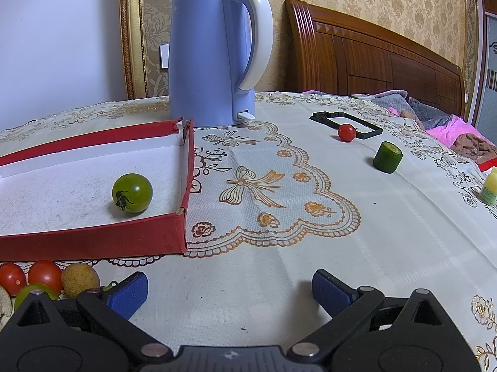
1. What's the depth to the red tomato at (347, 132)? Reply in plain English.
Close to 33.1 cm.
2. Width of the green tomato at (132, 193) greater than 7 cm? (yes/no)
no
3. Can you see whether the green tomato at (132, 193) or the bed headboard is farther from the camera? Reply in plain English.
The bed headboard is farther.
